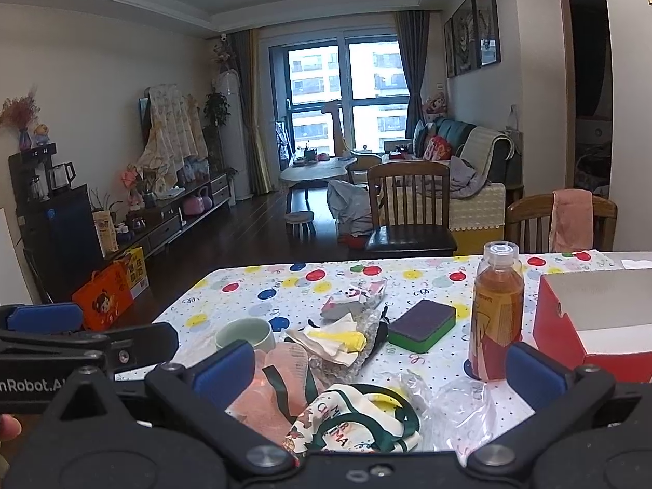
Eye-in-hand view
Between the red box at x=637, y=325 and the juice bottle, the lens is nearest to the juice bottle.
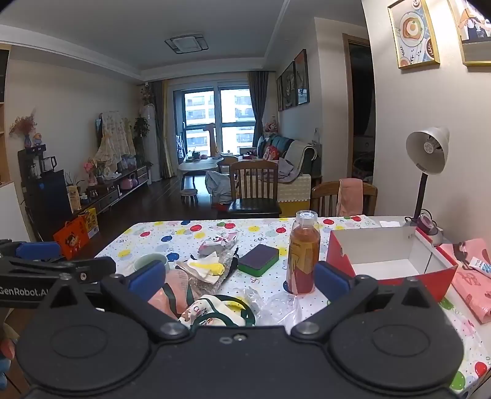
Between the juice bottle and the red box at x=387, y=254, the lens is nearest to the juice bottle.
